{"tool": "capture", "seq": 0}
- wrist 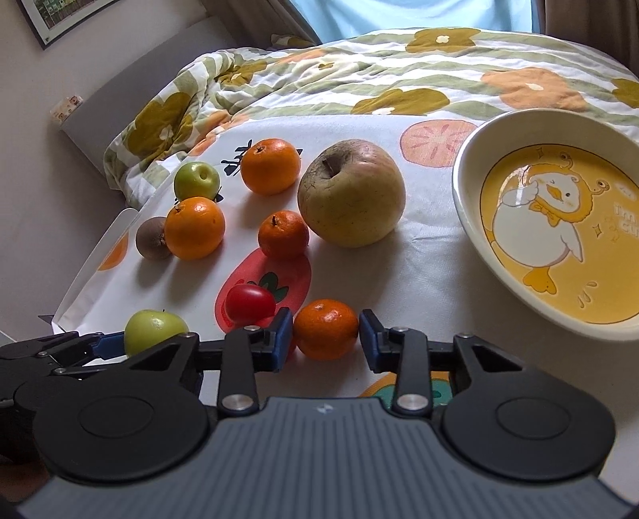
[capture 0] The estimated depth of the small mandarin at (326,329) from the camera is 13 centimetres.
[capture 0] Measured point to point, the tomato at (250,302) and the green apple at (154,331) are 7 centimetres apart.
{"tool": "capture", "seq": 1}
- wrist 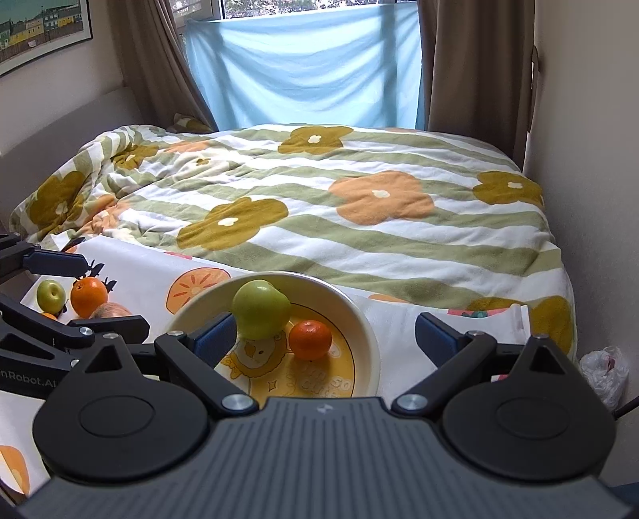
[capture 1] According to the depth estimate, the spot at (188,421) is 5 centimetres from the camera.
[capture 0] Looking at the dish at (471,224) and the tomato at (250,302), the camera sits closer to the dish.
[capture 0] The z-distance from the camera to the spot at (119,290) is 29 centimetres.
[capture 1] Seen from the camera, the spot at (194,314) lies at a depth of 27 centimetres.
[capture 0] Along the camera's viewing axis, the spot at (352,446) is 4 centimetres out.
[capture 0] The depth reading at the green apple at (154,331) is 17 centimetres.
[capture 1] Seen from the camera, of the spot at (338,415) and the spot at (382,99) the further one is the spot at (382,99).
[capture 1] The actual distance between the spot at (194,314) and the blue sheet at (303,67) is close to 144 centimetres.
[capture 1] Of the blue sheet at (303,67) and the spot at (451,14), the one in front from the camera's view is the spot at (451,14).
